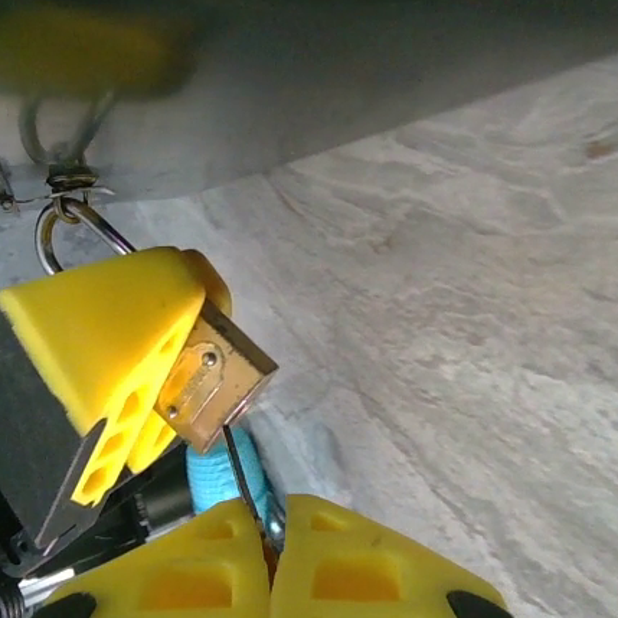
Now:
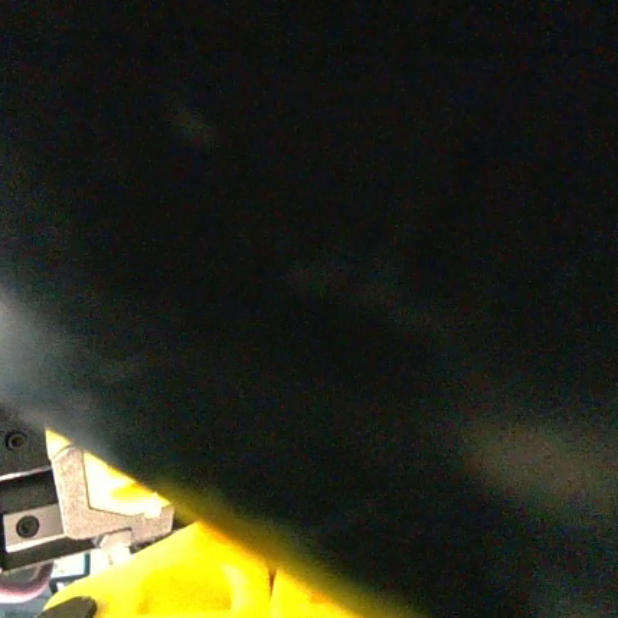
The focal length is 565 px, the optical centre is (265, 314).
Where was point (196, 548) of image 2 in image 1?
moved
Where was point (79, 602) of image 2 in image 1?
on the gripper
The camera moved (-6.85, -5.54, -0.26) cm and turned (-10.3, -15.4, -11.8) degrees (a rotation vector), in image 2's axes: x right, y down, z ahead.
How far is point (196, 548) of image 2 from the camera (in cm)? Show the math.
Same point in image 1: it moved, so can't triangulate
Depth by eye: about 7.4 cm
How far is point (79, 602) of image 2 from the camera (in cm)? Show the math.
Same point in image 1: it moves with the camera, so can't triangulate
Depth by eye: about 6.2 cm
